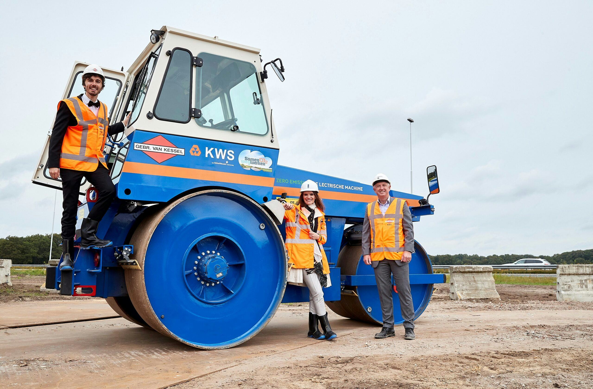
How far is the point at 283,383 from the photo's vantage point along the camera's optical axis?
12.1 ft

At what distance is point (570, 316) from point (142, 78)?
799 cm

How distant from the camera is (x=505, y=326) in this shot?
6828 mm

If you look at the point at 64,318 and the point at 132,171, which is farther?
the point at 64,318

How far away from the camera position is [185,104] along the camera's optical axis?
527 cm

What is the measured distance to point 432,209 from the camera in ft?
25.3

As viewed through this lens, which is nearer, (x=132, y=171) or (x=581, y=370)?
(x=581, y=370)

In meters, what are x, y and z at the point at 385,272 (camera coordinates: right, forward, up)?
(1.17, 6.23, -1.03)

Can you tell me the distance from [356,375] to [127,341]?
3.27m

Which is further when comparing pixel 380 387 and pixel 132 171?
pixel 132 171

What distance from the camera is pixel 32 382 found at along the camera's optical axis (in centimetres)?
382

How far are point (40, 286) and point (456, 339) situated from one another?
15330 mm

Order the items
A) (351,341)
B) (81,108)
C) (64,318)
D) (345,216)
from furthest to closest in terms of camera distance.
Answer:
(64,318)
(345,216)
(351,341)
(81,108)

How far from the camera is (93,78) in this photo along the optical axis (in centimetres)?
494

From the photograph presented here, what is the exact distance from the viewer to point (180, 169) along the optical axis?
5.11 m

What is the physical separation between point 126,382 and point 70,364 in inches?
39.6

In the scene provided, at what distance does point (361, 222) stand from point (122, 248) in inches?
155

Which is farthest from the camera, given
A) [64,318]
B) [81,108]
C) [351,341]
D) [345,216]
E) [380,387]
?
[64,318]

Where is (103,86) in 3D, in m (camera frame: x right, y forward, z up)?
(-2.24, 5.48, 1.25)

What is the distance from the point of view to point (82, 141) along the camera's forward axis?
484cm

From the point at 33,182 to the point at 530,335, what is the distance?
669 centimetres

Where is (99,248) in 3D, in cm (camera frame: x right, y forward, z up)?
(-199, 477, -55)

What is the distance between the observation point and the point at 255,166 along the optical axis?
5582 millimetres
